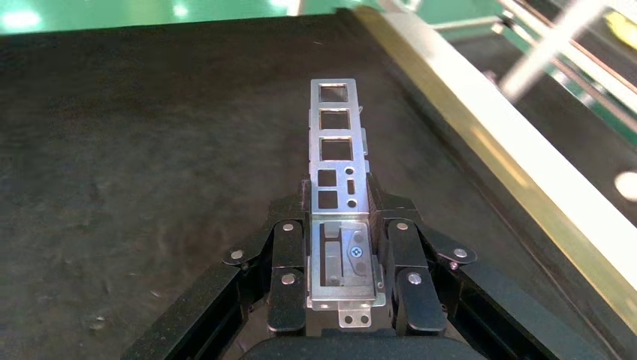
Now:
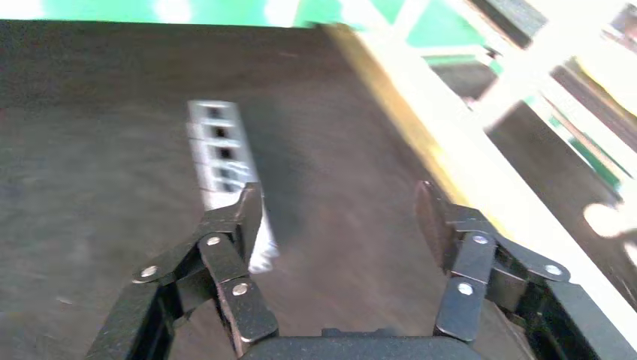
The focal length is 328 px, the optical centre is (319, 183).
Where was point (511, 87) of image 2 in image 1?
[539, 56]
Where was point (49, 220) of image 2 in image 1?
[129, 221]
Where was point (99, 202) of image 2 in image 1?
[169, 201]
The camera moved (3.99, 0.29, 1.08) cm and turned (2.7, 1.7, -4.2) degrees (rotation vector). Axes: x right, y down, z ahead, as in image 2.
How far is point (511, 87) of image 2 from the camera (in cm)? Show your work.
Match in image 1: (539, 56)
Lens distortion: small
Corrected for the turn = (539, 56) rotated by (-2.7, -1.7, 4.2) degrees = (530, 91)
Disparity in x = 530 - 511 = 19 px
Pixels from centre = 530 - 319 = 211 px
Depth = (focal length * move right - pixels from centre * move ahead) / disparity = (328 * 3.99 - 211 * 1.08) / 19 = (1308.72 - 227.88) / 19 = 1080.84 / 19 = 56.9 cm
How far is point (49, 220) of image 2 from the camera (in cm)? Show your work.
Match in image 1: (129, 221)
Lens distortion: small
Corrected for the turn = (129, 221) rotated by (-2.7, -1.7, 4.2) degrees = (112, 223)
Disparity in x = 112 - 49 = 63 px
Pixels from centre = 112 - 319 = -207 px
Depth = (focal length * move right - pixels from centre * move ahead) / disparity = (328 * 3.99 - (-207) * 1.08) / 63 = (1308.72 - (-223.56)) / 63 = 1532.28 / 63 = 24.3 cm
